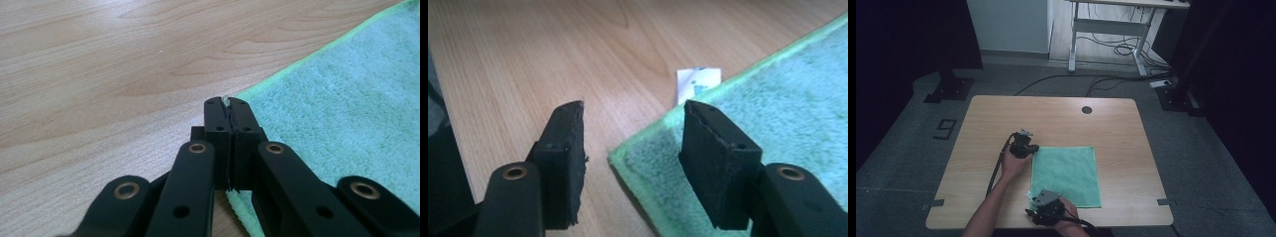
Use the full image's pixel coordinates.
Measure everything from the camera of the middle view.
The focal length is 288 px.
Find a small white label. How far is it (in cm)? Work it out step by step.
Pixel: (699, 81)
Edges: (677, 86), (713, 86)
Span in the image = 713 - 677 = 36 px
Real span: about 1.8 cm
Distance = focal length * real span / span in the image = 288 * 1.8 / 36 = 14.4 cm
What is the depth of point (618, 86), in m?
0.14
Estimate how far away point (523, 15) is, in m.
0.17
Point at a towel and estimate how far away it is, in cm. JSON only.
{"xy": [807, 113], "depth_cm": 13.0}
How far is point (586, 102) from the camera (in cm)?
13.4
